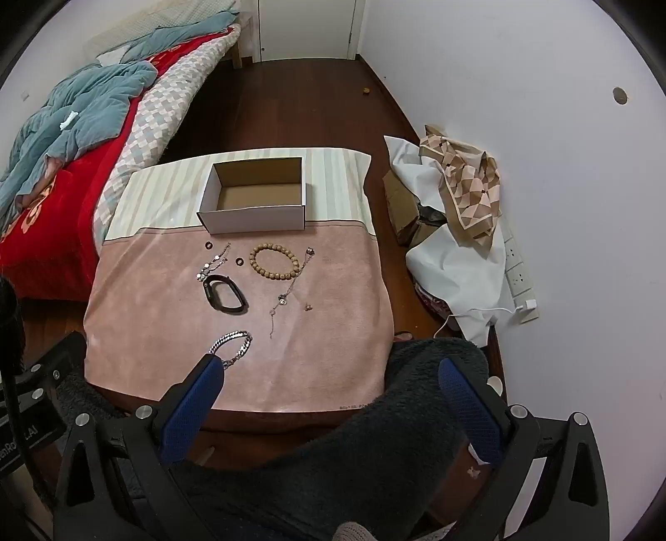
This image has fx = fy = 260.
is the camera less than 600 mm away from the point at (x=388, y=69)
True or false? False.
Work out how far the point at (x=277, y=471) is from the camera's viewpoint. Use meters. Depth: 0.273 m.
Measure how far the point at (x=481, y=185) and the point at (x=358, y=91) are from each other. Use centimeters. Somewhere around 132.2 cm.
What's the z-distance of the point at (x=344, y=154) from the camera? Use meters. It's 0.541 m away.
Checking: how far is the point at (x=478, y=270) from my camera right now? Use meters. That's 0.741 m.
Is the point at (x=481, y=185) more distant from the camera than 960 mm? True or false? False.
